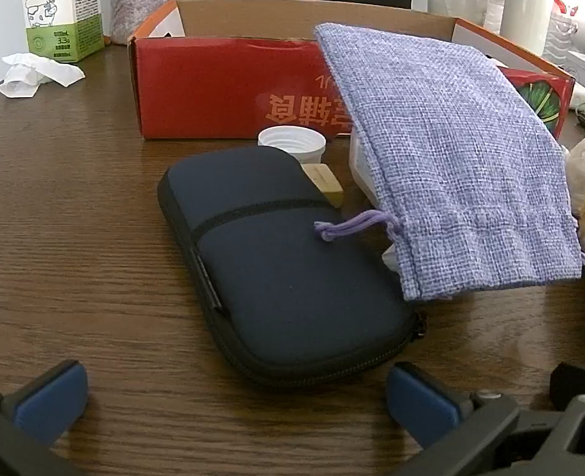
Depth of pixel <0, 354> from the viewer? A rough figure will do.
15 cm
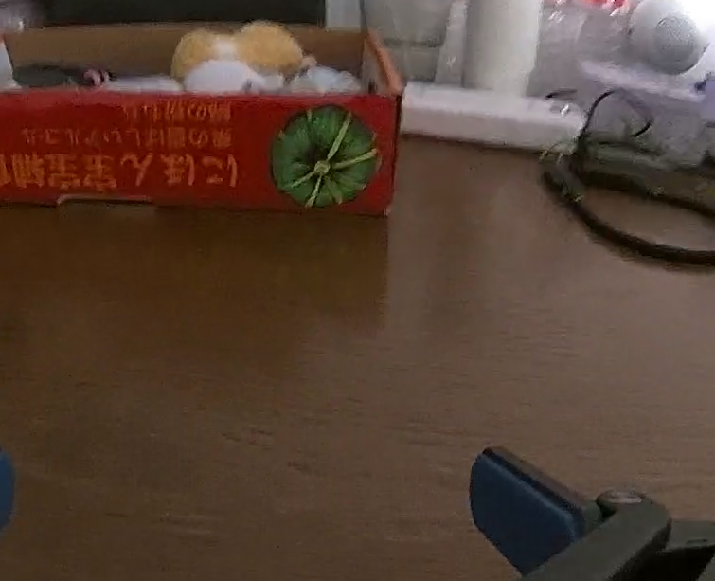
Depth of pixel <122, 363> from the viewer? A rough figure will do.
26 cm
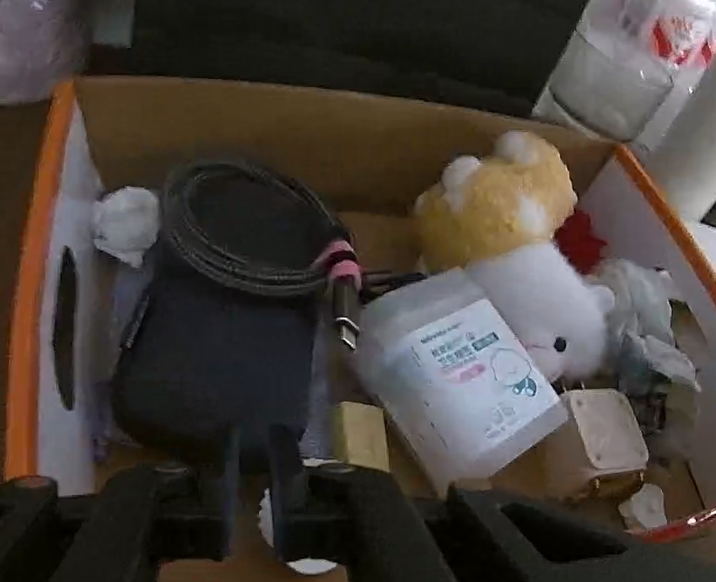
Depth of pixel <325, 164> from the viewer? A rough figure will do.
32 cm
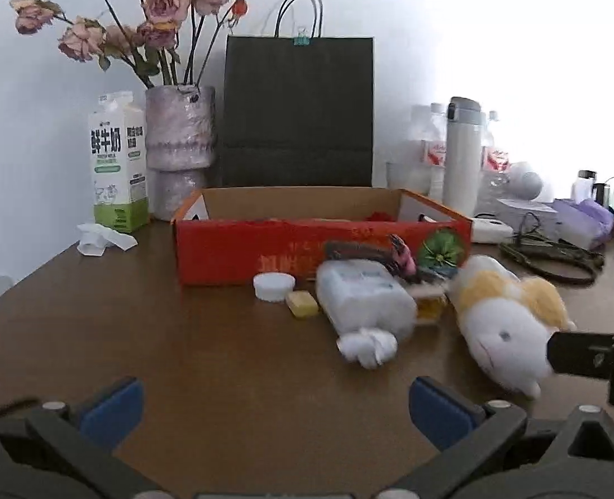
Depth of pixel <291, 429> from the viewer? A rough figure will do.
23 cm
